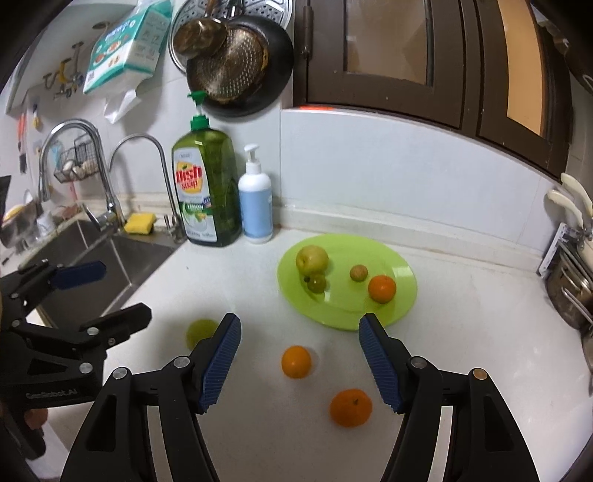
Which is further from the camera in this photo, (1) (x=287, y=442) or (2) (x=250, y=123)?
(2) (x=250, y=123)

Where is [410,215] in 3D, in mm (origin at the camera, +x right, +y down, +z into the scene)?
(228, -82, 425)

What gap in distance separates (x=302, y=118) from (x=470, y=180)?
0.351m

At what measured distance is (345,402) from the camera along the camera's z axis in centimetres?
17.6

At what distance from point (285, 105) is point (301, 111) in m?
0.045

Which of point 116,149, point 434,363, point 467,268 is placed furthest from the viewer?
point 467,268

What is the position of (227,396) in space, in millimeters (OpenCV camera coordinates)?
(-78, 153, 205)

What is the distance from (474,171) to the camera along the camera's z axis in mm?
330

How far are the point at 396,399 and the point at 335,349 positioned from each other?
0.211 m

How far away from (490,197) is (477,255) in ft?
0.449

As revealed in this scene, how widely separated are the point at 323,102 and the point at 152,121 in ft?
1.390

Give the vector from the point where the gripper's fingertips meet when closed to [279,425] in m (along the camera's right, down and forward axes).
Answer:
(-0.022, 0.134, 0.053)

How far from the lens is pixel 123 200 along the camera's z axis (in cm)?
57.9

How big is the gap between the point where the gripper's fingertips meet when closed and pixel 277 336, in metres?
0.163

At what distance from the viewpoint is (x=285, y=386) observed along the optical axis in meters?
0.221

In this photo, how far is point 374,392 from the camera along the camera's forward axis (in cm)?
21.1

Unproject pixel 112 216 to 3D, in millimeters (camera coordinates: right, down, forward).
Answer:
(-540, -112, 489)

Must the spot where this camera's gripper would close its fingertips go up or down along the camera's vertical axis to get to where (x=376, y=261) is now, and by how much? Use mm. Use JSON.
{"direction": "up", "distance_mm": 25}

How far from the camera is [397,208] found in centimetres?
42.7

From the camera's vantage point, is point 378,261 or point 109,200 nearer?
point 378,261

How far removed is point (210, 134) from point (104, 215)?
43.3 centimetres

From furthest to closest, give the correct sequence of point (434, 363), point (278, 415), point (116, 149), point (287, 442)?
point (116, 149), point (434, 363), point (278, 415), point (287, 442)

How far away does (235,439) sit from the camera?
16.5 centimetres

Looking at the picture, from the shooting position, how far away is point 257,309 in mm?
311

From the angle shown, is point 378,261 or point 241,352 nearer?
point 241,352

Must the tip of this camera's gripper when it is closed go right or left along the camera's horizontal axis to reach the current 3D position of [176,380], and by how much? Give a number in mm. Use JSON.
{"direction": "left", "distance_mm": 43}

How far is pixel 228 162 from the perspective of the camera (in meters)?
0.365
